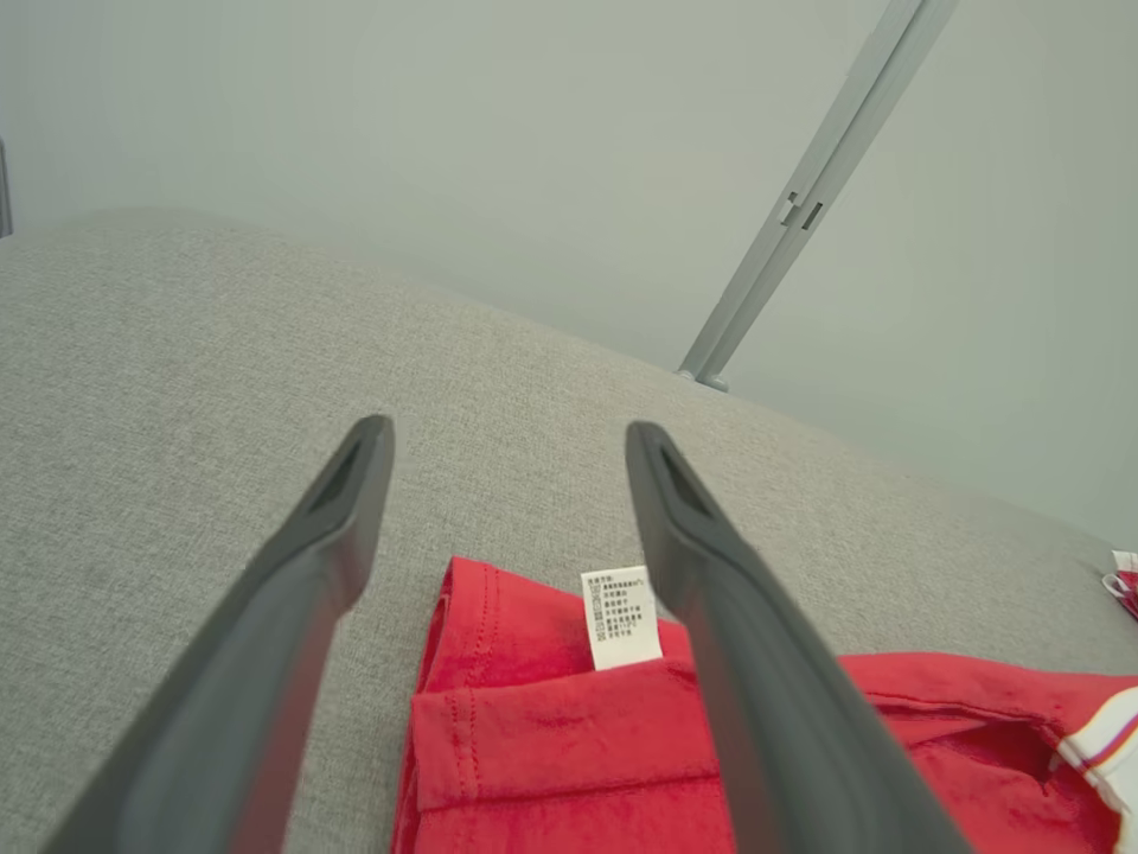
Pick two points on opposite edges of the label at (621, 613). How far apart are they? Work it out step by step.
True span ≈ 3.2 cm
Edges: (615, 568), (629, 664)
Apparent span = sqrt((629 - 615)^2 + (664 - 568)^2) = 97 px
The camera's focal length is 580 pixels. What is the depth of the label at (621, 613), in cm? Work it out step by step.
Distance = focal length * true span / apparent span = 580 * 3.2 / 97 = 19.1 cm
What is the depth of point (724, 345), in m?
0.774
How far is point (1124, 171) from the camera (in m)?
0.635
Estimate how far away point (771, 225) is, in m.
0.688
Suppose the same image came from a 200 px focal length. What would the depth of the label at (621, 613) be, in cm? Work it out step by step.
Distance = focal length * true span / apparent span = 200 * 3.2 / 97 = 6.6 cm
